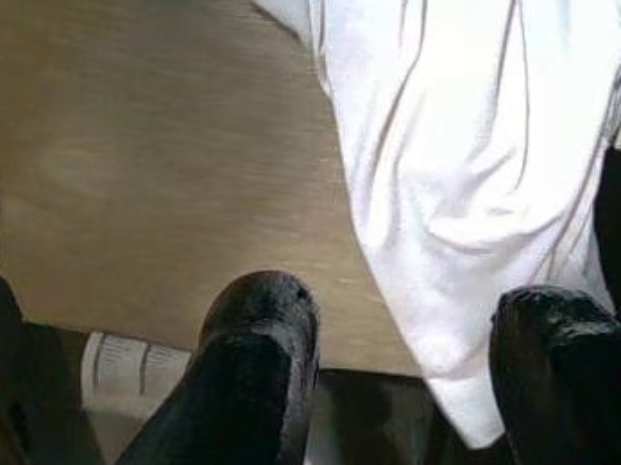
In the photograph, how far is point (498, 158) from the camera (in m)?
0.301

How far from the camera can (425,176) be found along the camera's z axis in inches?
12.15

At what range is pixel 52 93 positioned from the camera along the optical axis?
37.4cm

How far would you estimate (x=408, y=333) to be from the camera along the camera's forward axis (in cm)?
34.7

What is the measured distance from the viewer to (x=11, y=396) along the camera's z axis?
61.0 centimetres

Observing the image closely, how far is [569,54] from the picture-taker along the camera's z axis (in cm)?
29.4

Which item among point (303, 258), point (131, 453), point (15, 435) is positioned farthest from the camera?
point (15, 435)

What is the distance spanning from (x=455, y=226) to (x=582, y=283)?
2.78 inches

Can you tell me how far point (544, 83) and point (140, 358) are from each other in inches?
12.03

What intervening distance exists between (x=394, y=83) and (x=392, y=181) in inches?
1.72

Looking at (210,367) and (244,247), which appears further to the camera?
(244,247)

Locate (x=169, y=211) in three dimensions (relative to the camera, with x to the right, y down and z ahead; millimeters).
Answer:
(-77, -11, 400)

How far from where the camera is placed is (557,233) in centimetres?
31.1

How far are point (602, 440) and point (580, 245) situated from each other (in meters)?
0.270

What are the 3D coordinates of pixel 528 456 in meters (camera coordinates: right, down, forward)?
(0.026, 0.027, 0.085)

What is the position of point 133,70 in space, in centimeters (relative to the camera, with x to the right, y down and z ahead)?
(-8.5, -7.8, 35.3)

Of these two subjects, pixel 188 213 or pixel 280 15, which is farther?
pixel 188 213

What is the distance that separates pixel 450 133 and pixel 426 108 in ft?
0.047

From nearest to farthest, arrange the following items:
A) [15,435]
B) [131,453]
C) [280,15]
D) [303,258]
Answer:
[131,453]
[280,15]
[303,258]
[15,435]

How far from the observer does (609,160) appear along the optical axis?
0.345m

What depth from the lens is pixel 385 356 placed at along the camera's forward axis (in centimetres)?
43.1

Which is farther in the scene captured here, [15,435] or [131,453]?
[15,435]
